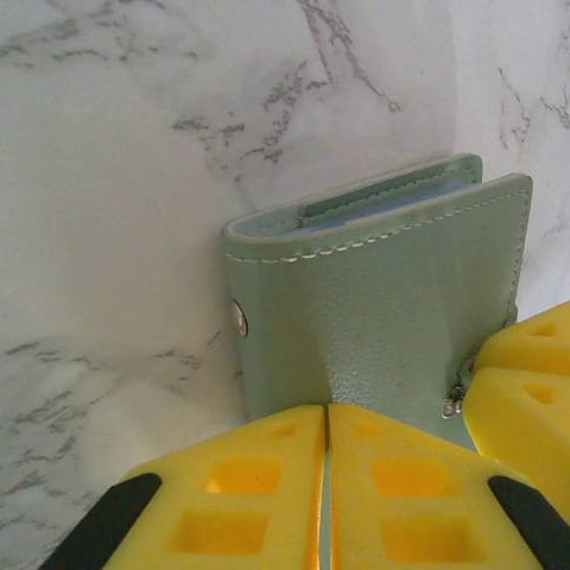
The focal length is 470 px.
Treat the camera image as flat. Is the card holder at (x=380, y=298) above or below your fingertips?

Above.

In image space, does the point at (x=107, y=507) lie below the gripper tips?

Yes.

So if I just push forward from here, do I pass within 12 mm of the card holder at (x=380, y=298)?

No.

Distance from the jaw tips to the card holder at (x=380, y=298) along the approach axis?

6 mm.

